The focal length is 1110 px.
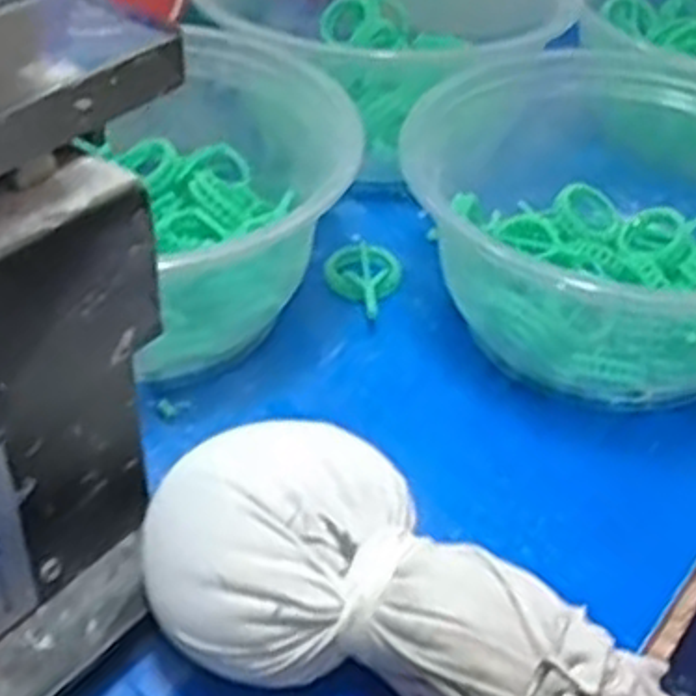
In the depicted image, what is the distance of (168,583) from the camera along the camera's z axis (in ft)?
0.78

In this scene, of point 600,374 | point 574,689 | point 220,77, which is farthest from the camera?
point 220,77

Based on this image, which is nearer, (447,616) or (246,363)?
(447,616)

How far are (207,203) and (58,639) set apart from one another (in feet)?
0.49

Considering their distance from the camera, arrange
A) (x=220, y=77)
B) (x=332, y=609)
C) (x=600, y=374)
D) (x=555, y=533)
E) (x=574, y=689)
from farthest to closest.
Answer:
(x=220, y=77) > (x=600, y=374) > (x=555, y=533) > (x=332, y=609) > (x=574, y=689)

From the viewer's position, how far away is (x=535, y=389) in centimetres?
33.0

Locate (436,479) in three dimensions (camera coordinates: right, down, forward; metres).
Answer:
(0.024, 0.036, 0.304)

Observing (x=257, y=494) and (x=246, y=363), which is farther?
(x=246, y=363)

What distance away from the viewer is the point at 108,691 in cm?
25.1

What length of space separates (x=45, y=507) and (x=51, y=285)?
0.06m

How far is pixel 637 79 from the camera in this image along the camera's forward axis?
0.37m

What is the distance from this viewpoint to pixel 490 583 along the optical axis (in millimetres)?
224

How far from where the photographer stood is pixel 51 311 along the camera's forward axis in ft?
0.68

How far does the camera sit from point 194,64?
14.80 inches

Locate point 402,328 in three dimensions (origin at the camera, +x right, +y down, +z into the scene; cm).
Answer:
(1.8, -0.6, 35.2)

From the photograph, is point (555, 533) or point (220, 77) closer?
point (555, 533)

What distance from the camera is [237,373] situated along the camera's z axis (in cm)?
33.4

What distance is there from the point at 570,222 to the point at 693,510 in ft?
0.34

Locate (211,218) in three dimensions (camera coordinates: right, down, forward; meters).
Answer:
(-0.042, -0.039, 0.344)

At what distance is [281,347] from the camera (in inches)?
13.58

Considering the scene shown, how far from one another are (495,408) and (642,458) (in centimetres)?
4.5

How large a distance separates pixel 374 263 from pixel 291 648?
16.1 centimetres
